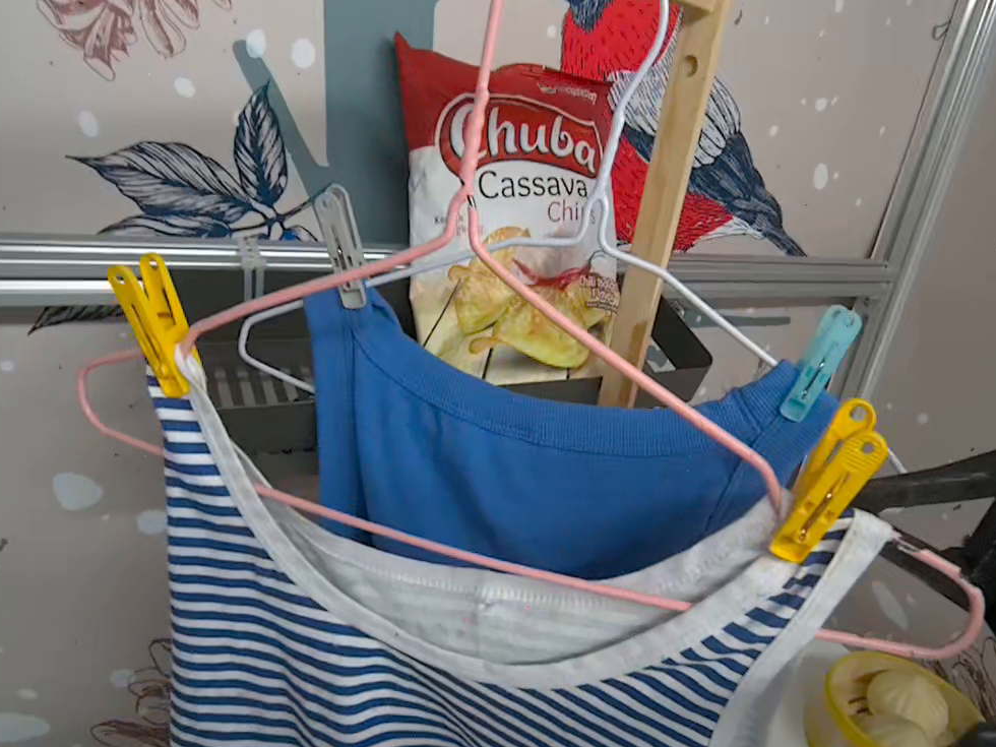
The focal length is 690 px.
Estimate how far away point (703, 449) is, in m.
0.364
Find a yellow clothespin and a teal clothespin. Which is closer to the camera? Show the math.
Yellow clothespin: at (851, 451), depth ≈ 22.3 cm
Teal clothespin: at (837, 333), depth ≈ 33.0 cm
Compare the depths: 22.3 < 33.0
Closer: yellow clothespin
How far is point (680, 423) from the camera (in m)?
0.365
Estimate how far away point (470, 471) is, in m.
0.381
